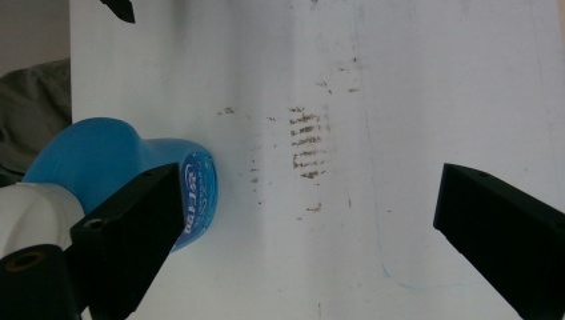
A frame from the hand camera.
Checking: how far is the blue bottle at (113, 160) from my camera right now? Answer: 13.4 cm
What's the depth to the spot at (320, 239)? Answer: 28.3 cm
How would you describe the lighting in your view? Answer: Fairly dim and greyish.
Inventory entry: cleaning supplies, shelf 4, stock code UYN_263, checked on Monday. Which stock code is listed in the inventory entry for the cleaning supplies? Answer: UYN_263
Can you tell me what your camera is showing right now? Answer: I see a pale surface with brown smudges and faint blue lines, a blue bottle with a white cap lying at the left, and dark gripper fingers at both sides.
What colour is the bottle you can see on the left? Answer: The bottle is blue with a white cap.
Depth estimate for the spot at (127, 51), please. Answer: 29.9 cm
